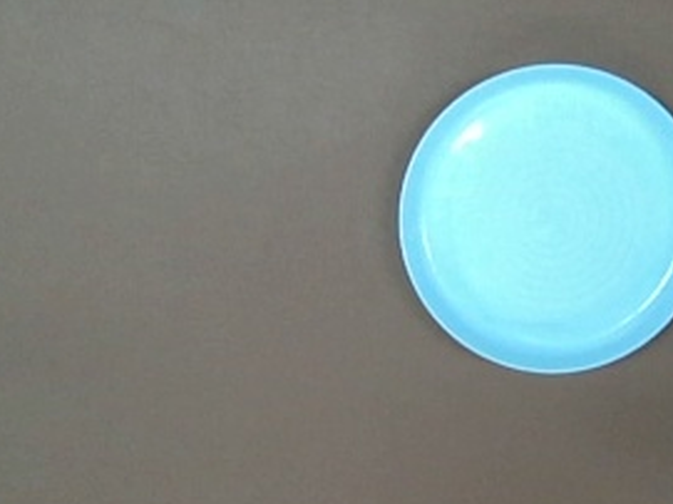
Which has the larger depth value, point <507, 1> or point <55, 366>?
Answer: point <55, 366>
Tell me the distance between the camera and point <487, 68>. (Unit: millimetres) Leave out the unit.
Answer: 588
Distance, point <507, 1> to point <487, 68> (millimetres)? Leave out the unit.
Answer: 41
i need the depth for point <279, 269>
(Unit: millimetres) Leave out the unit.
Answer: 631
I'd like the distance from the camera to point <291, 333>. (Unit: millimetres) Leave out the unit.
Answer: 633
Guess how far point <45, 266> is from the lens. (Unit: millimetres) Leave out the unit.
Answer: 666
